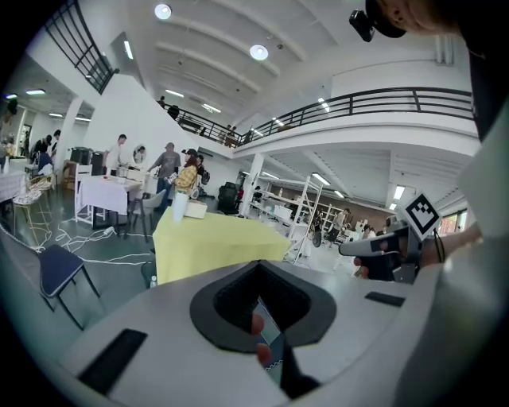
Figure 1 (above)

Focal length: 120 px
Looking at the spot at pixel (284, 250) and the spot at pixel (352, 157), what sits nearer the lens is the spot at pixel (284, 250).
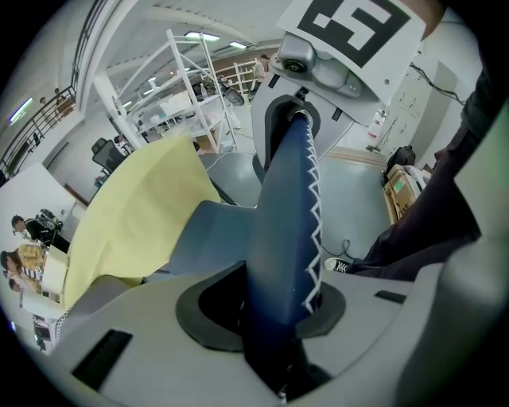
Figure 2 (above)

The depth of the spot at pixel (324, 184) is 1.1 m.
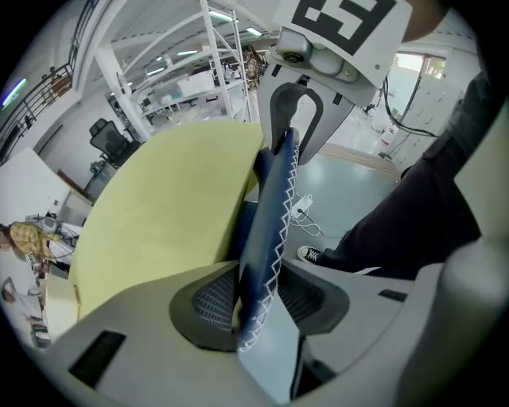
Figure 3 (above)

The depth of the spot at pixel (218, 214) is 0.2 m.
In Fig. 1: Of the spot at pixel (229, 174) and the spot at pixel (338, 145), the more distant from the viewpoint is the spot at pixel (229, 174).
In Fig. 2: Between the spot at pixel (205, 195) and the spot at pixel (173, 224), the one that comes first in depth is the spot at pixel (173, 224).
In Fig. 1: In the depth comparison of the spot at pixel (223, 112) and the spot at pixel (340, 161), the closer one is the spot at pixel (340, 161).
